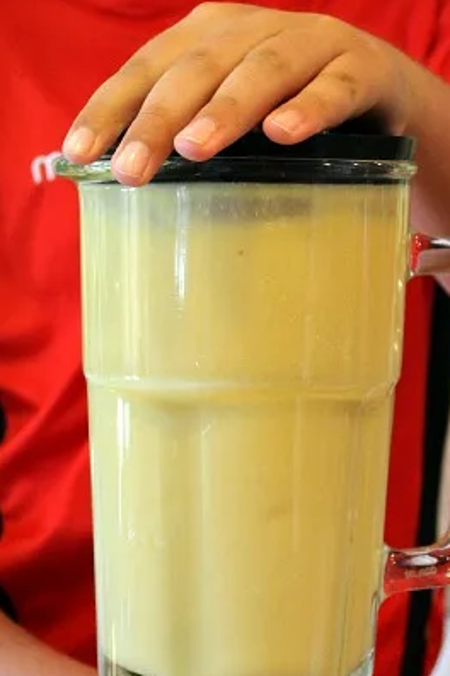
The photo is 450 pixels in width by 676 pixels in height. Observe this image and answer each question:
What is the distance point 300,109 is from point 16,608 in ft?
1.86

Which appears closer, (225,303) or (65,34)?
(225,303)

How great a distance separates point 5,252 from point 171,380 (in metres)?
0.49

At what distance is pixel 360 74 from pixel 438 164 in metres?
0.17

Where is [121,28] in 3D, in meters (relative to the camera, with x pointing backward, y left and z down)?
(-1.08, 0.06, -0.18)

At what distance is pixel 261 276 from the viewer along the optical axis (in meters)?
0.54

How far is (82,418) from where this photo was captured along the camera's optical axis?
3.35 feet

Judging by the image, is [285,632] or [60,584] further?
[60,584]

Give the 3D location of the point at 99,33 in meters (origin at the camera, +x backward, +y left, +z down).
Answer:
(-1.08, 0.07, -0.18)

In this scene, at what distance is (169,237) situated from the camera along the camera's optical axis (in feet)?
1.80

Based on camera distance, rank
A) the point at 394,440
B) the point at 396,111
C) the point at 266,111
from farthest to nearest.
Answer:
the point at 394,440, the point at 396,111, the point at 266,111

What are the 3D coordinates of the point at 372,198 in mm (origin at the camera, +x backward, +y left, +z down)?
(-558, -45, -43)

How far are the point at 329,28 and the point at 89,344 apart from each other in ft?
0.43

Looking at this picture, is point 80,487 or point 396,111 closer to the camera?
point 396,111

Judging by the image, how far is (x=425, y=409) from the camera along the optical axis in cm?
104

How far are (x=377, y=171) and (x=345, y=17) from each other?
0.55 metres

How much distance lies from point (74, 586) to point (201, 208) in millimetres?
527

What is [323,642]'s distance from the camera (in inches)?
23.1

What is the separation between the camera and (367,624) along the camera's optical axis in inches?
23.9

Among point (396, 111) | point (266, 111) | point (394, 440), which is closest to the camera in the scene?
point (266, 111)

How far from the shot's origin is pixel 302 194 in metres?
0.54

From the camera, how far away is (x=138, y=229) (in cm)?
56

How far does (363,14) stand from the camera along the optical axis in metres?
1.09
